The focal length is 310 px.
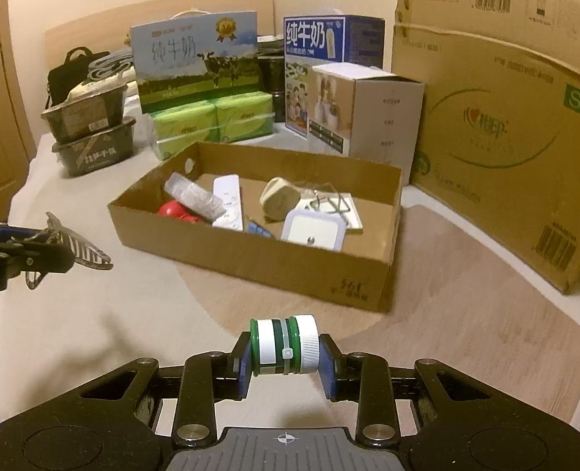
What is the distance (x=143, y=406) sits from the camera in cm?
6.4

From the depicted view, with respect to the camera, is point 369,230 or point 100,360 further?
point 369,230

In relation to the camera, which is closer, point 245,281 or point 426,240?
point 245,281

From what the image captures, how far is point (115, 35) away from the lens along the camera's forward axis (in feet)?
3.95

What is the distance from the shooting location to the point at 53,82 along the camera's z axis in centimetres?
109.3

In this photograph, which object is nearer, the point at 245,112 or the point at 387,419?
the point at 387,419

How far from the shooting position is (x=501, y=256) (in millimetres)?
362

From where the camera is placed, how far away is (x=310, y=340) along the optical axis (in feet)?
0.41

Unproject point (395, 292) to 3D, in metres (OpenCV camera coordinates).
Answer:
(0.111, 0.058, 0.317)

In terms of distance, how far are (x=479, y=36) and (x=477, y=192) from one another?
225mm

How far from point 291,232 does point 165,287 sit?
5.84 inches

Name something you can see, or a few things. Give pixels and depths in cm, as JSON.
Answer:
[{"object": "small green-and-white bottle", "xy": [285, 345], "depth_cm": 12.5}, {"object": "box", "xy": [253, 256], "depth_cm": 30.2}, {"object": "white remote", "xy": [227, 201], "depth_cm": 42.3}, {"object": "beige plug", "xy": [280, 198], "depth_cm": 39.7}]

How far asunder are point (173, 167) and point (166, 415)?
361 mm

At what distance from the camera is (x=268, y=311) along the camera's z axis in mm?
297

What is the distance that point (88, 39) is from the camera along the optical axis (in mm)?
1138

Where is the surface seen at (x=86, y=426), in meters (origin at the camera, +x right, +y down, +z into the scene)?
(-0.043, 0.039, 0.047)

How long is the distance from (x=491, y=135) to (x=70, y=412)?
467 millimetres

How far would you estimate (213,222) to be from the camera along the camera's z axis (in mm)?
395
